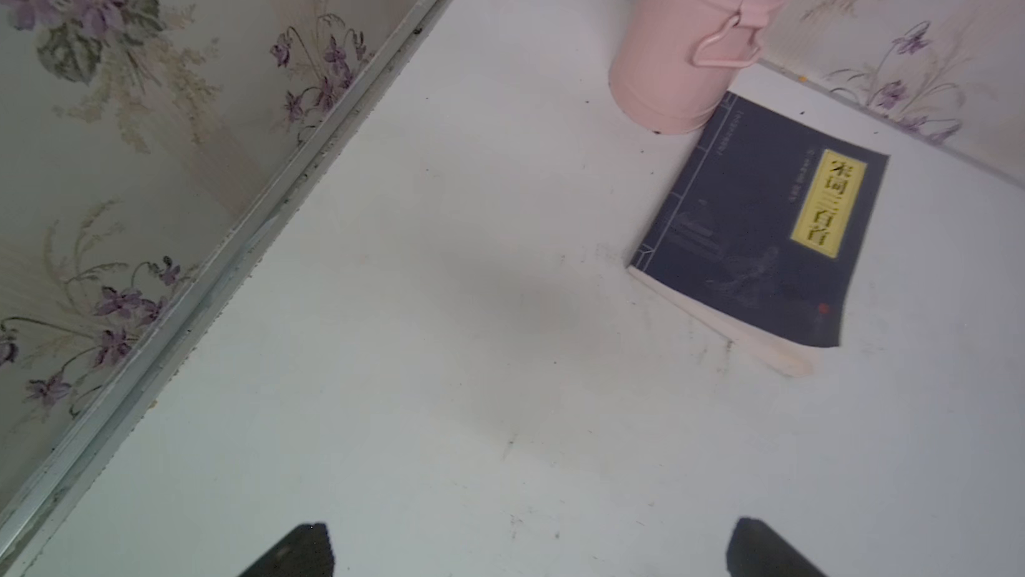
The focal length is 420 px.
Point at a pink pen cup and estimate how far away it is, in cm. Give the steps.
Location: (686, 44)
Endpoints: (630, 14), (758, 58)
Apparent size = √((758 − 630)² + (58 − 14)²) = 135 px
Real size ≈ 9.4 cm
Depth = focal length × real size ÷ apparent size = 420 × 9.4 ÷ 135 = 29.2 cm
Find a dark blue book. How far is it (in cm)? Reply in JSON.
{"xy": [756, 226], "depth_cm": 31.4}
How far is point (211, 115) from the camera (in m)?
0.267
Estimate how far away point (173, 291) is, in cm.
28.6
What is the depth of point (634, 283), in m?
0.298
